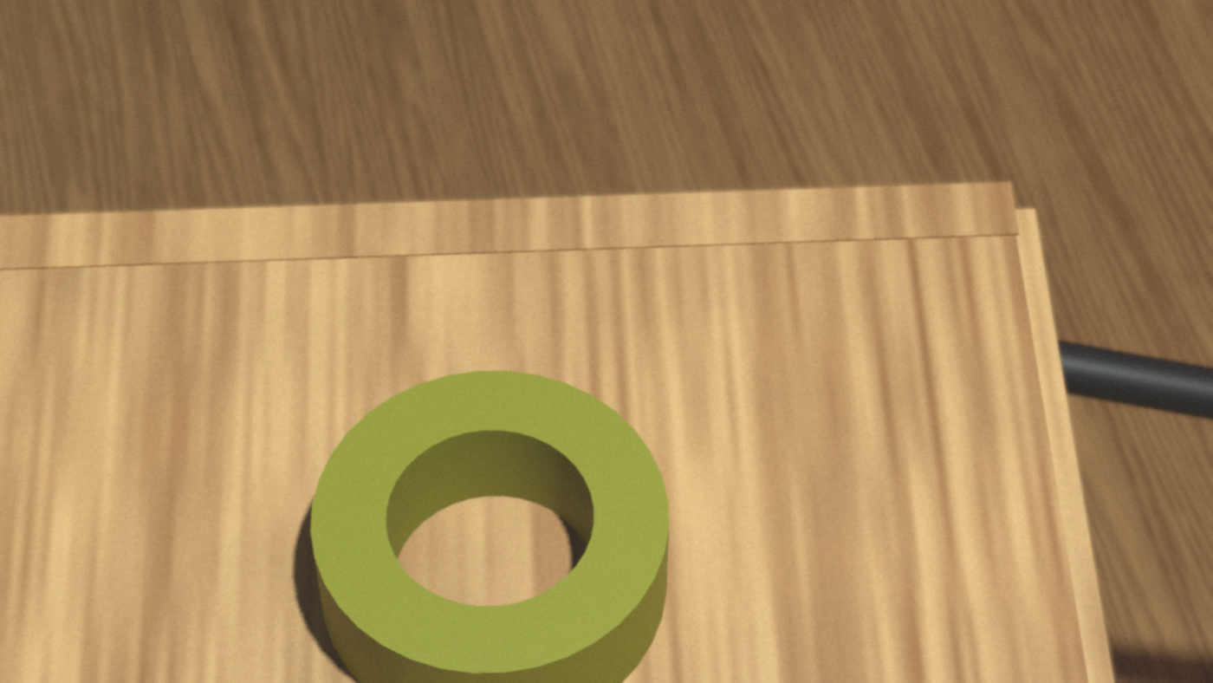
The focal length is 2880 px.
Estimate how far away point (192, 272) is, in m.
0.494
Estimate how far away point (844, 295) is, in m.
0.491
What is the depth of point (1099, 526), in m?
0.918
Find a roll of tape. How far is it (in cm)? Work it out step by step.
Position in the image: (481, 458)
Endpoints: (311, 526), (668, 526)
Size in pixels = 668 - 311 = 357 px
Physical size ≈ 5.5 cm
Distance = focal length * physical size / size in pixels = 2880 * 5.5 / 357 = 44.4 cm
